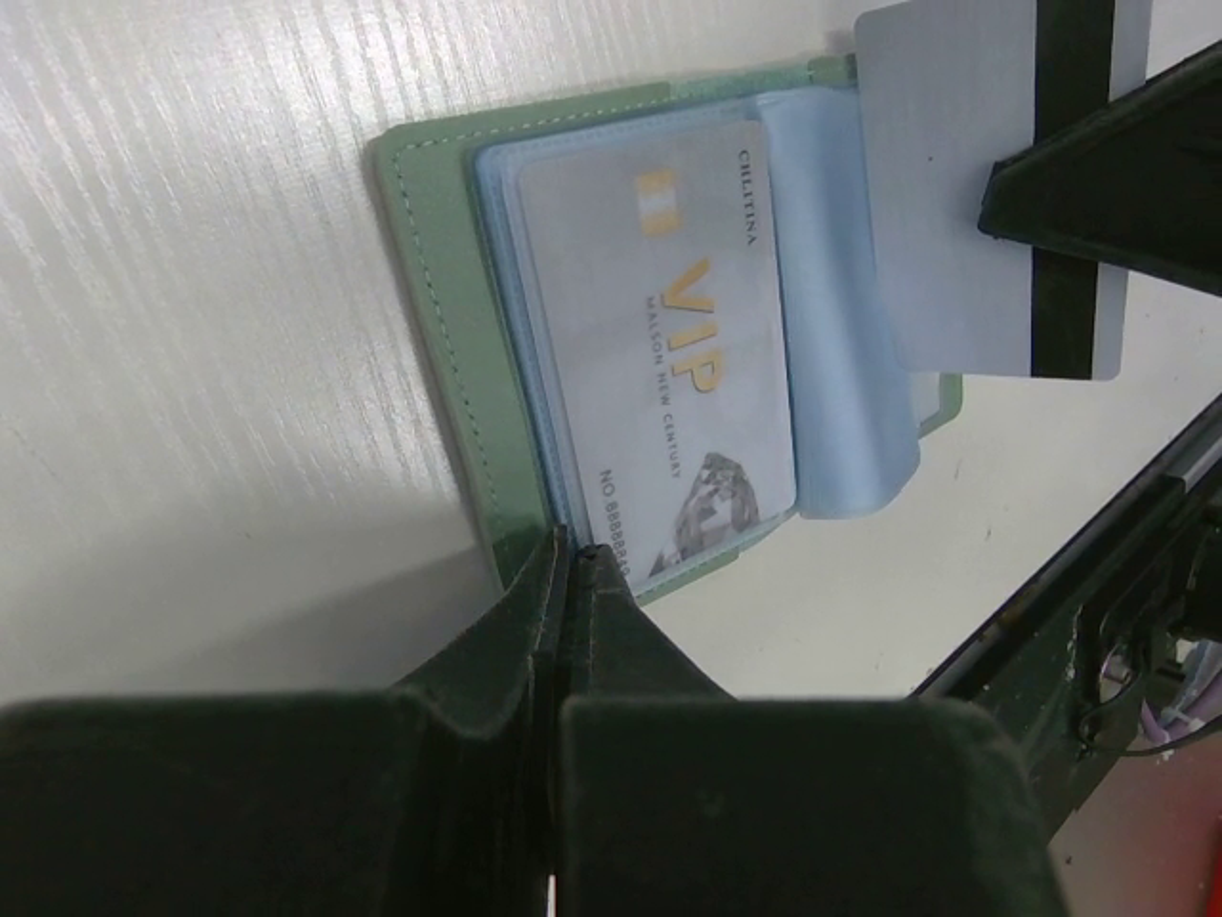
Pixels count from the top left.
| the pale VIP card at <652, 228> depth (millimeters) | 139 |
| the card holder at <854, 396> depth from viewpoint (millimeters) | 176 |
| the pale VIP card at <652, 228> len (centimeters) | 8.5 |
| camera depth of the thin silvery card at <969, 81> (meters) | 0.153 |
